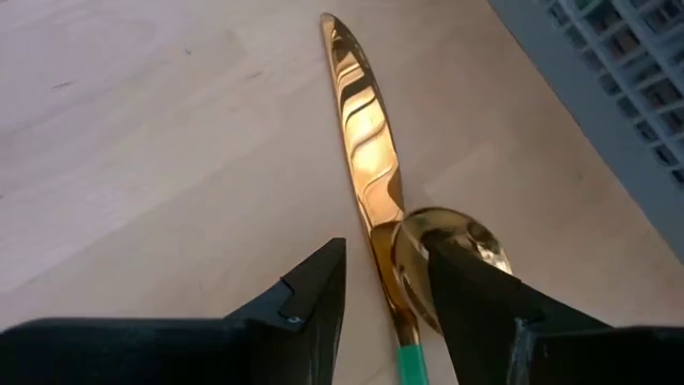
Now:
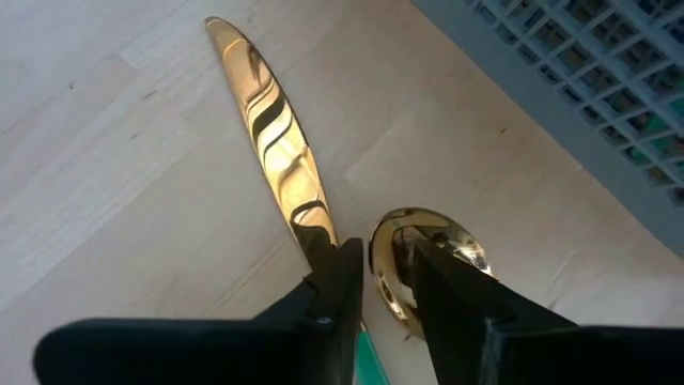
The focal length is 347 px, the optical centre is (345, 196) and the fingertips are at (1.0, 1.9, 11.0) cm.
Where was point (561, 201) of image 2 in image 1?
[628, 258]
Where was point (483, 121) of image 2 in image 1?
[561, 164]
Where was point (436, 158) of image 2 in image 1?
[511, 192]
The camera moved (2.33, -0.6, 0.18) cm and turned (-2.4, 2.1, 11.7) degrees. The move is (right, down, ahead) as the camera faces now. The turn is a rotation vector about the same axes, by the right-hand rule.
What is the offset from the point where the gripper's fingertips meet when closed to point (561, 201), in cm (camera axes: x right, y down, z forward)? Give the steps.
Same point in image 1: (628, 258)
Lens distortion: small
Corrected for the turn = (628, 258) rotated by (2.4, -2.1, -11.7) degrees = (612, 186)
Parallax in x = 612 − 561 = 51 px
Pixels from centre = 612 − 345 = 267 px
Depth = (focal length × move right − pixels from centre × move ahead) / parallax = (347 × 2.33 − 267 × 0.18) / 51 = (808.51 − 48.06) / 51 = 760.45 / 51 = 14.9 cm
Right of the camera = (x − centre x) × depth / focal length = (561 − 345) × 14.9 / 347 = 9.3 cm
Down from the camera = (y − centre y) × depth / focal length = (201 − 196) × 14.9 / 347 = 0.2 cm
Offset = (right, down, depth) − fingertips = (9.3, 0.2, 14.9) − (1.0, 1.9, 11.0) = (8.3, -1.7, 3.9) cm
Between the fingers? no
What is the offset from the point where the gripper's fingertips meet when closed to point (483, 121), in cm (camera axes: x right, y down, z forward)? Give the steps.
Same point in image 1: (561, 164)
Lens distortion: small
Corrected for the turn = (561, 164) rotated by (2.4, -2.1, -11.7) degrees = (533, 109)
Parallax in x = 533 − 483 = 50 px
Pixels from centre = 533 − 345 = 188 px
Depth = (focal length × move right − pixels from centre × move ahead) / parallax = (347 × 2.33 − 188 × 0.18) / 50 = (808.51 − 33.84) / 50 = 774.67 / 50 = 15.5 cm
Right of the camera = (x − centre x) × depth / focal length = (483 − 345) × 15.5 / 347 = 6.2 cm
Down from the camera = (y − centre y) × depth / focal length = (121 − 196) × 15.5 / 347 = -3.4 cm
Offset = (right, down, depth) − fingertips = (6.2, -3.4, 15.5) − (1.0, 1.9, 11.0) = (5.2, -5.3, 4.5) cm
Between the fingers? no
